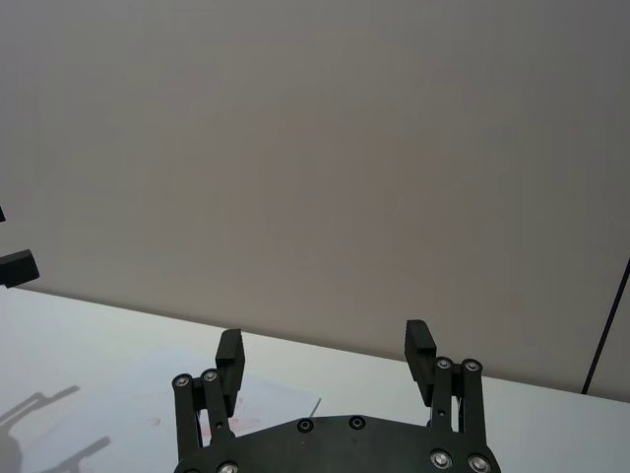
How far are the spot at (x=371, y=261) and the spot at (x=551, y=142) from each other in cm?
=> 20.7cm.
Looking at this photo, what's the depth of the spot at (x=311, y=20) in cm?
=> 35.4cm.
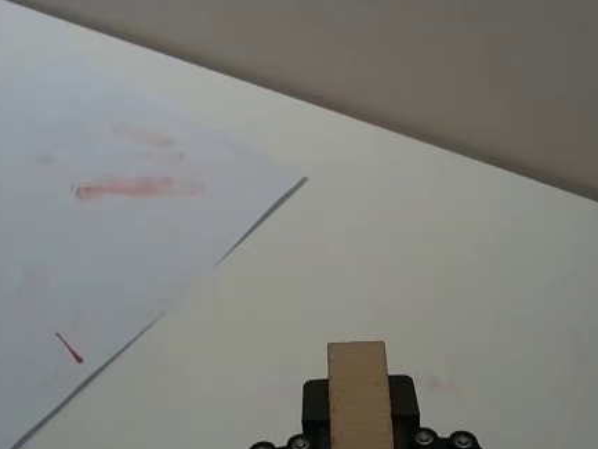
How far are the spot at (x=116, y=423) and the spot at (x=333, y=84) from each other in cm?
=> 28.7cm.
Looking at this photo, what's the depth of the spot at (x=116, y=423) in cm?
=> 24.6cm.
